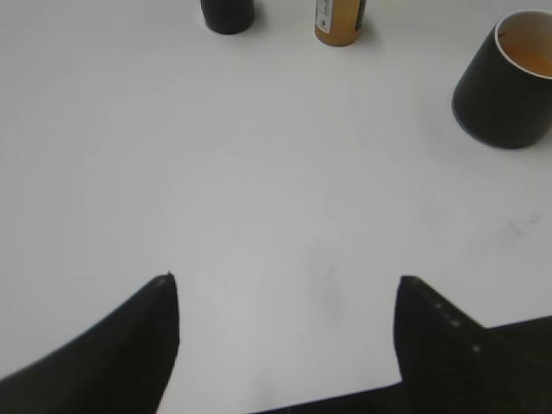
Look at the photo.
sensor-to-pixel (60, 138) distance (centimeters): 43
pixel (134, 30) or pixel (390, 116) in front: pixel (390, 116)
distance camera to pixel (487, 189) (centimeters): 38
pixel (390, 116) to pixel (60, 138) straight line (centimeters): 33
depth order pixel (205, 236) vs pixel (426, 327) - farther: pixel (205, 236)
